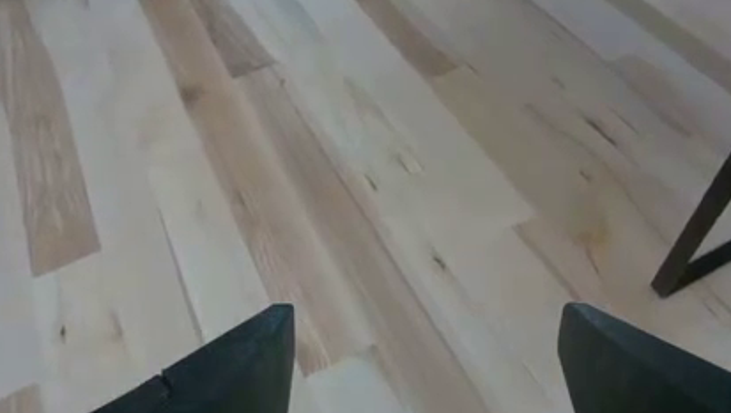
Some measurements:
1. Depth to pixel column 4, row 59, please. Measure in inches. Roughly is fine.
21
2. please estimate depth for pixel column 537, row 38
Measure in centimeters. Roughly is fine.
47
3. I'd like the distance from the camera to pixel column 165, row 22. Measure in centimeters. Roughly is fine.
54
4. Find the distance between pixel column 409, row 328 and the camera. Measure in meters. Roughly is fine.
0.33
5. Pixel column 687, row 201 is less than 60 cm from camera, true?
Yep
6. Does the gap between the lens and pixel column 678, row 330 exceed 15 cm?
Yep
